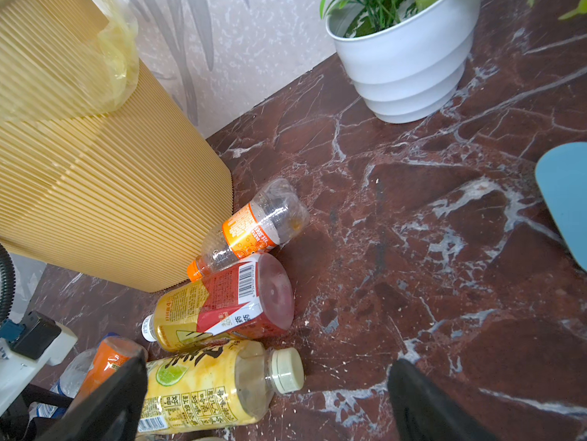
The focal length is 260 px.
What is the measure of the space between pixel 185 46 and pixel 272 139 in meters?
0.219

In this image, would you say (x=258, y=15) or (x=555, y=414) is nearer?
(x=555, y=414)

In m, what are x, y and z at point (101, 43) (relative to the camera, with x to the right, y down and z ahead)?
(-0.176, -0.152, 0.219)

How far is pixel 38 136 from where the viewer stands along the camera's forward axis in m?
0.174

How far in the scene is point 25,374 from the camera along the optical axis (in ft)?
0.682

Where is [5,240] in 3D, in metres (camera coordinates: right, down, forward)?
(-0.282, 0.018, 0.223)

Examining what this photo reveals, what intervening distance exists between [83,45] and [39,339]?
0.843 feet

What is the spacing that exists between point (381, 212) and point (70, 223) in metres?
0.306

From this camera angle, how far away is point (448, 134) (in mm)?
285

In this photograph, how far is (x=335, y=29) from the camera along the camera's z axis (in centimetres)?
27.1

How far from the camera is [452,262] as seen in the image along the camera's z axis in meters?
0.228

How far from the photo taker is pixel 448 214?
248mm

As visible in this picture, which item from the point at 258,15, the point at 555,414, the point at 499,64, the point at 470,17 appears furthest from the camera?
the point at 258,15

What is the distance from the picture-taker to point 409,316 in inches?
8.75

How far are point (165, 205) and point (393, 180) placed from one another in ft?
0.802

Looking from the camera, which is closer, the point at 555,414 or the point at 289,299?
the point at 555,414

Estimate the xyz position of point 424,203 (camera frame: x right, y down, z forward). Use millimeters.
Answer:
(122, -15, 262)

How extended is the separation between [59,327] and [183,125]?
0.840ft

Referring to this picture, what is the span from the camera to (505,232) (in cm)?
22.3

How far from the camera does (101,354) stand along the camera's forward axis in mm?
283

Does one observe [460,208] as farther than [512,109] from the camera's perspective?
No

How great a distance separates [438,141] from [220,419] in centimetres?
31.6

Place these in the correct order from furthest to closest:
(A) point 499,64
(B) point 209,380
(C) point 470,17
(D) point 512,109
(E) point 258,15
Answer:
(E) point 258,15 > (A) point 499,64 > (D) point 512,109 > (C) point 470,17 > (B) point 209,380
